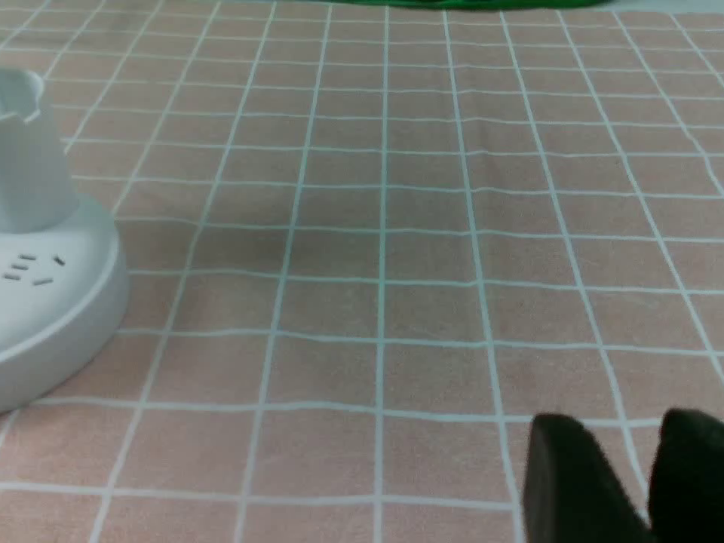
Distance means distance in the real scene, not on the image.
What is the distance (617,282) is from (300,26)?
0.356 meters

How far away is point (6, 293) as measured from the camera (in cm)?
27.8

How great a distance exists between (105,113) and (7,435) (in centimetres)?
25.5

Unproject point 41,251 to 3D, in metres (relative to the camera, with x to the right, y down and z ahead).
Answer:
(-0.138, -0.009, 0.298)

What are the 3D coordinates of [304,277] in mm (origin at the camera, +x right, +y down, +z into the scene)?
(-28, 3, 333)

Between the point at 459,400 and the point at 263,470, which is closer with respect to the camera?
the point at 263,470

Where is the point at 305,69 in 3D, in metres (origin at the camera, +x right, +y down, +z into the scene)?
(-0.042, -0.148, 0.507)

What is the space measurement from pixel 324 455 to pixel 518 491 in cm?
7.2

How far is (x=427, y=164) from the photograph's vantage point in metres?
0.413

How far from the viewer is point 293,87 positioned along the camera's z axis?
485 mm

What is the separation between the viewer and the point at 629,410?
274 mm

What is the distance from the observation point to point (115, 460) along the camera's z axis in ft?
0.835

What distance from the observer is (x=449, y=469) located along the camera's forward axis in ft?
0.830

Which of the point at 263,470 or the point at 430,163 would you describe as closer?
the point at 263,470

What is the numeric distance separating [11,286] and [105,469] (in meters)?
0.088

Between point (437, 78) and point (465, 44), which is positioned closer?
point (437, 78)

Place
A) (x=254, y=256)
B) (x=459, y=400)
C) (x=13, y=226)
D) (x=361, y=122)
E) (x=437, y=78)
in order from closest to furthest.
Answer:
(x=459, y=400) → (x=13, y=226) → (x=254, y=256) → (x=361, y=122) → (x=437, y=78)

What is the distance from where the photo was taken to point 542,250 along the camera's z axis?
35.2cm

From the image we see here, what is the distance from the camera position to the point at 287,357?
0.294 m

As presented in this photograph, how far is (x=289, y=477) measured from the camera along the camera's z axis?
24.9cm

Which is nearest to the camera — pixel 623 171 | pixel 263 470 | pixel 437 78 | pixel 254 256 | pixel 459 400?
pixel 263 470

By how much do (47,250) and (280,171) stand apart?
0.147 m

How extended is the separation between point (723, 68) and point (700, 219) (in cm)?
21.0
